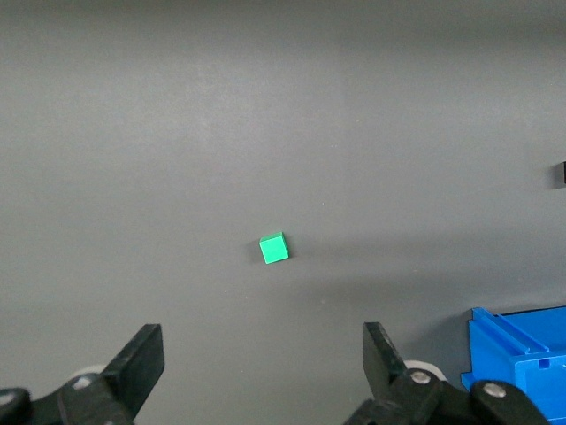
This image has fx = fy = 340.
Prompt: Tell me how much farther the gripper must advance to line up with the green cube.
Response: 356 mm

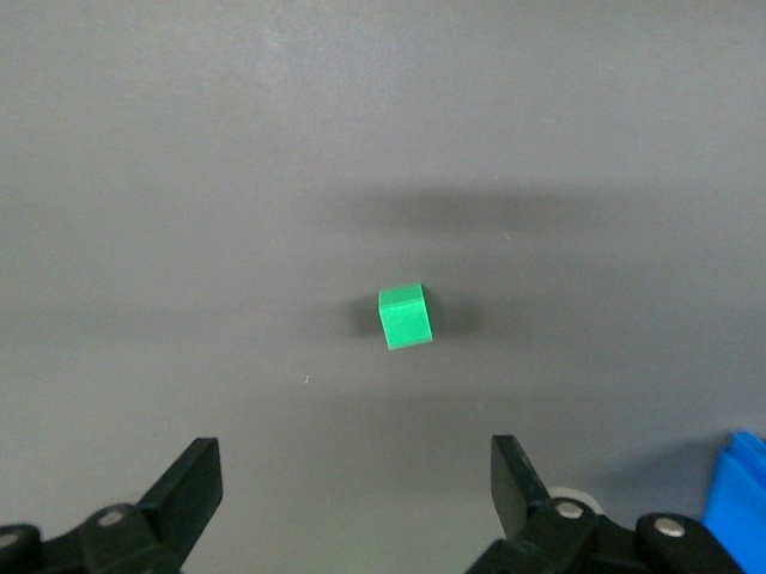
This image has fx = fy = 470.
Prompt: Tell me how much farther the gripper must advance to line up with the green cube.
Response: 189 mm

